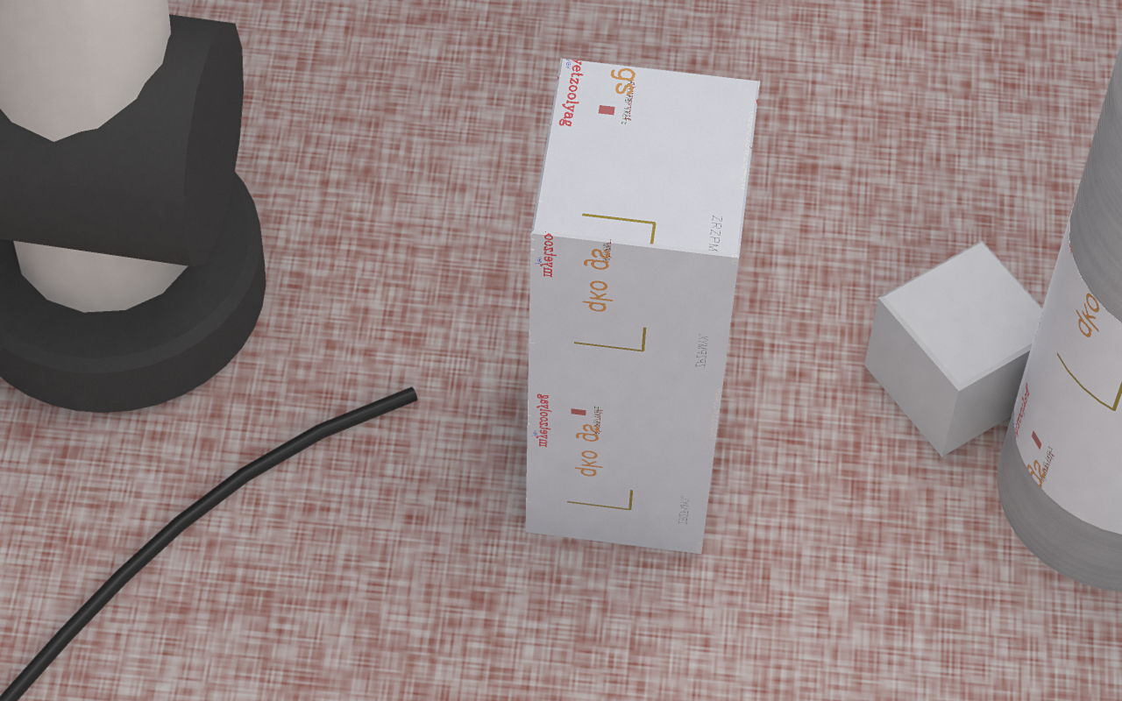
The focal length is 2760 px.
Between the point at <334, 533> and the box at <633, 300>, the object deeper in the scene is the point at <334, 533>.
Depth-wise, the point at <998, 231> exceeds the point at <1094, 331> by 20 centimeters.
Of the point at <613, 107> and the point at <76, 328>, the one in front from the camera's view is the point at <613, 107>.
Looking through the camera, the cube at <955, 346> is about 100 centimeters away.
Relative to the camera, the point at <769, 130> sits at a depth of 111 centimeters.
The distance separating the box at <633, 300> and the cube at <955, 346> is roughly 17 centimeters.
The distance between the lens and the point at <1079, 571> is 100 centimeters.
